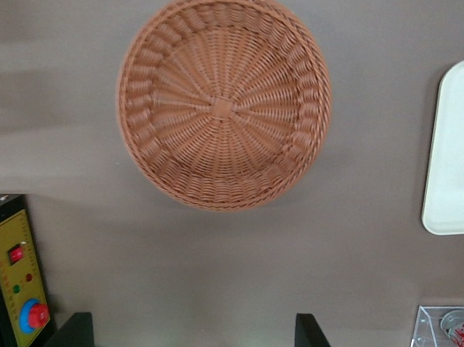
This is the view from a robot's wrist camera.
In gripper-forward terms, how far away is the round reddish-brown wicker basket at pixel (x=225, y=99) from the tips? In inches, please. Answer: 14.5
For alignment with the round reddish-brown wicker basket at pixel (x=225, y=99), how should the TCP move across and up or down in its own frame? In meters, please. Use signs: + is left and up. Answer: [-0.019, 0.154]
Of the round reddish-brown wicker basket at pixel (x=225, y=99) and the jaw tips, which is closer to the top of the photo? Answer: the round reddish-brown wicker basket at pixel (x=225, y=99)
